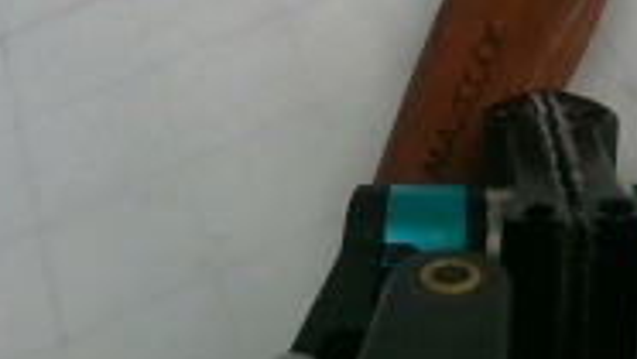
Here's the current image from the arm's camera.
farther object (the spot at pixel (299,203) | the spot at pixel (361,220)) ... The spot at pixel (299,203)
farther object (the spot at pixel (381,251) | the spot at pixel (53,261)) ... The spot at pixel (53,261)
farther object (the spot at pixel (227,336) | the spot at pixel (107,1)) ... The spot at pixel (107,1)
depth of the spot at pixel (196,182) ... 12.4 cm
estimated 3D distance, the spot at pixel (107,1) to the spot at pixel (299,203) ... 5.5 cm
